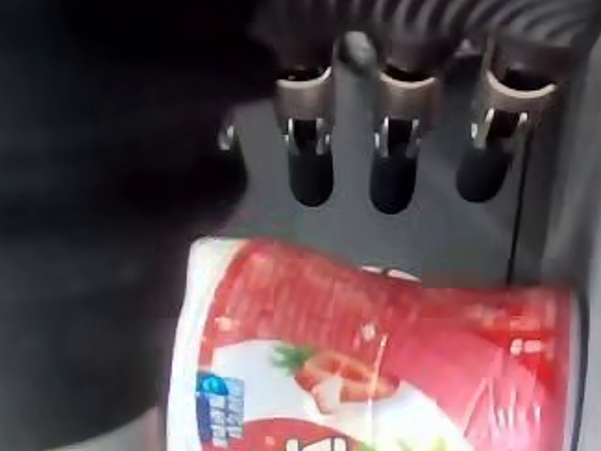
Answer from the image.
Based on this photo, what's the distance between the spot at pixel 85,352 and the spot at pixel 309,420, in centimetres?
9.2
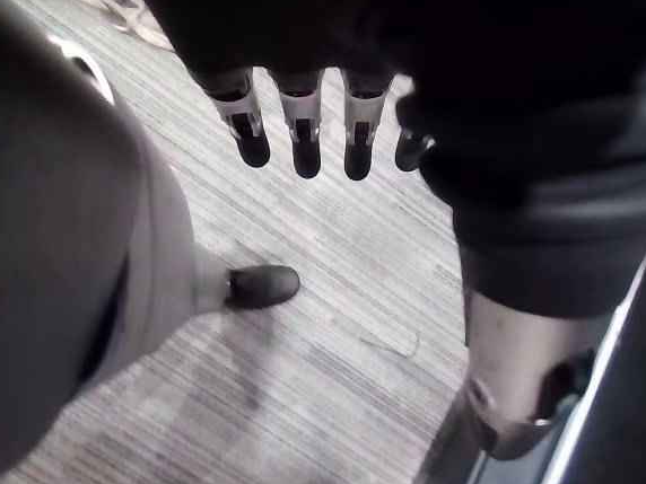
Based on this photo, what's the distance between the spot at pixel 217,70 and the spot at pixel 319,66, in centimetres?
2.8
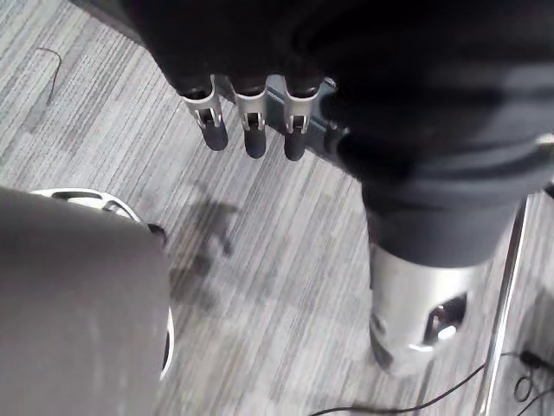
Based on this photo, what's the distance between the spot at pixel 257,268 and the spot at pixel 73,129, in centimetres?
46.3
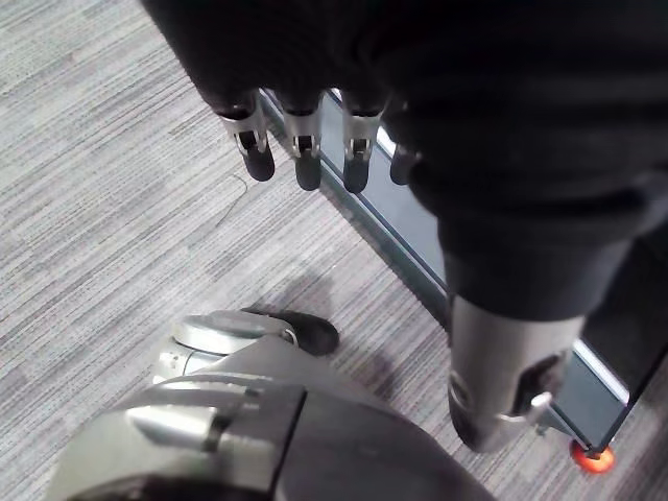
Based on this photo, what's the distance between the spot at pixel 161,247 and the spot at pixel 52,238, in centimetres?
18.2
